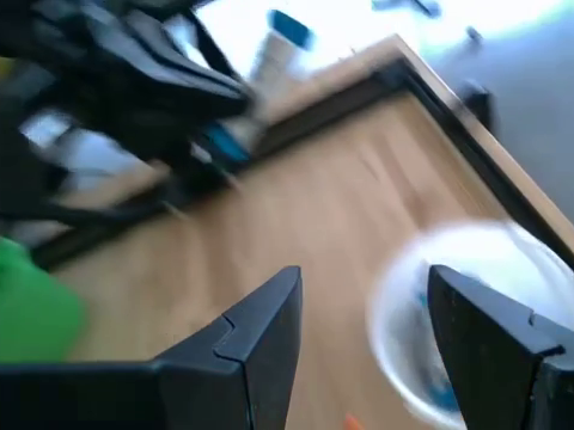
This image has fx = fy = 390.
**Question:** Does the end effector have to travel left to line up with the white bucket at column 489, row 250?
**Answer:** no

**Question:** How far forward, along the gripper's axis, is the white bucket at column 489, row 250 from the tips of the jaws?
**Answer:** about 20 centimetres

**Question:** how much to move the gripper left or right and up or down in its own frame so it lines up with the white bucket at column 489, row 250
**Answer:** right: 12 centimetres and down: 9 centimetres

